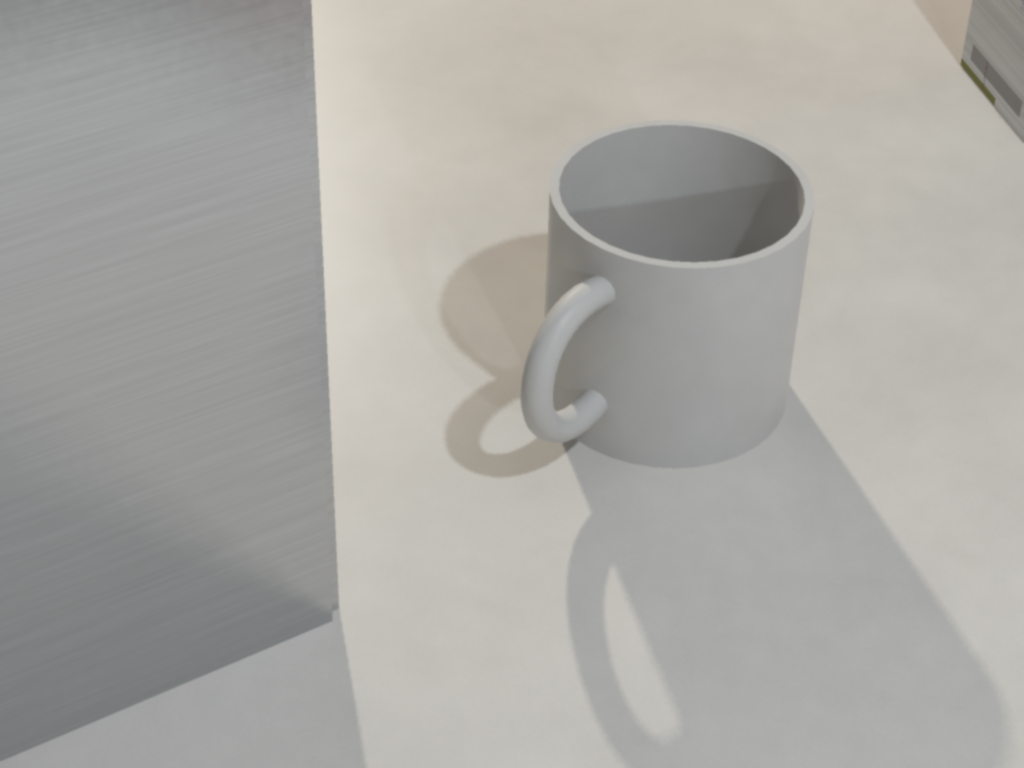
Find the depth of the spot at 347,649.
58.4 cm
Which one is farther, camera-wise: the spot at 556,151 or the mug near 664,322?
the spot at 556,151
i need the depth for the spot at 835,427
66.6 cm
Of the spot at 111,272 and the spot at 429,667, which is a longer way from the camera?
the spot at 429,667
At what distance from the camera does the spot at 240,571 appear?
55.9 cm
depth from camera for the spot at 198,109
46.4 cm
